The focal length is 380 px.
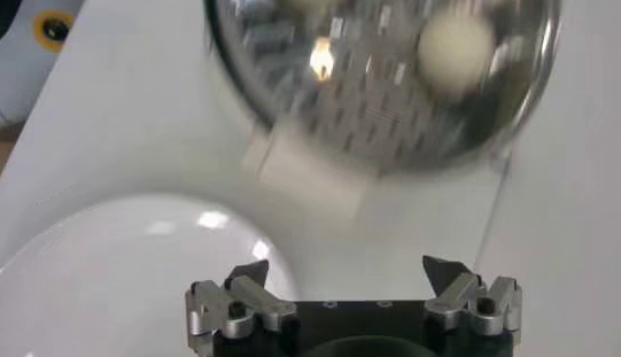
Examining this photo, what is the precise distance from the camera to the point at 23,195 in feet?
1.259

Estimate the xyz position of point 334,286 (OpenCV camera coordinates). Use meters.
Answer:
(0.032, 0.139, 0.489)

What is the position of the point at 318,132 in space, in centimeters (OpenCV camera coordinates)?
(0.7, -3.9, 32.6)

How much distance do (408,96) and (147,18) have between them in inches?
11.47

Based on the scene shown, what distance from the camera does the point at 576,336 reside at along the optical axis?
0.452 meters

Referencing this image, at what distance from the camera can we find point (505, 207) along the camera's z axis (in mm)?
558

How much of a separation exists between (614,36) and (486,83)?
0.352 m

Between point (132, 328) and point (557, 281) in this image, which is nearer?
point (132, 328)

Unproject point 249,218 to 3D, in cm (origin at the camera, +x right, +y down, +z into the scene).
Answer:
(-7.1, 4.7, 45.3)

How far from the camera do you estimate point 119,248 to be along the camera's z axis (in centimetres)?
40.2

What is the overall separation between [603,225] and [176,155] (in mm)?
551

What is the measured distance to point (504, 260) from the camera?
530 mm

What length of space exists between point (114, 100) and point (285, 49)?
20.9 cm

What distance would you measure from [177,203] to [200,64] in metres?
0.158

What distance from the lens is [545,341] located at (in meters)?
0.454

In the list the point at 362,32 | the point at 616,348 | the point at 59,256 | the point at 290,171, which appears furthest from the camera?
the point at 616,348

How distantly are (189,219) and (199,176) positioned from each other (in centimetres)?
5.1

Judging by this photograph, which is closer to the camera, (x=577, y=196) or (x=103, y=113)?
(x=103, y=113)

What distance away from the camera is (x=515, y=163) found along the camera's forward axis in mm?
568

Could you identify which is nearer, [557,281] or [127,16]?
[127,16]

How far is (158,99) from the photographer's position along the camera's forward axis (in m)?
0.421

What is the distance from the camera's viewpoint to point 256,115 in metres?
0.295

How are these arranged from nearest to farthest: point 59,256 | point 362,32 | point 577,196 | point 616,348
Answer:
point 362,32 → point 59,256 → point 616,348 → point 577,196
